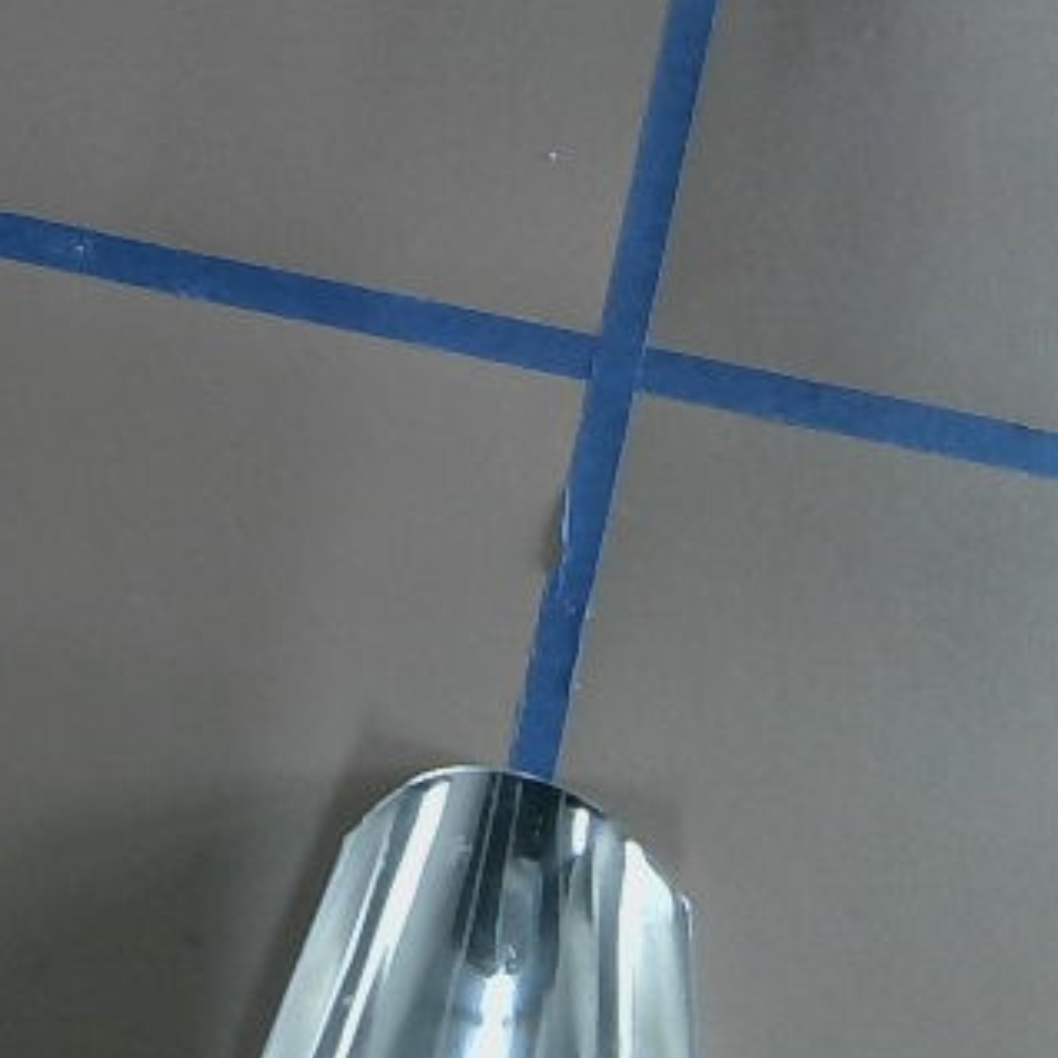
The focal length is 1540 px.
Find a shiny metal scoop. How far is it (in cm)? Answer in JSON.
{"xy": [487, 1003], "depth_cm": 30.6}
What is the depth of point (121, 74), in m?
0.34
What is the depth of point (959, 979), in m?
0.32
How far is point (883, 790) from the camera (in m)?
0.33
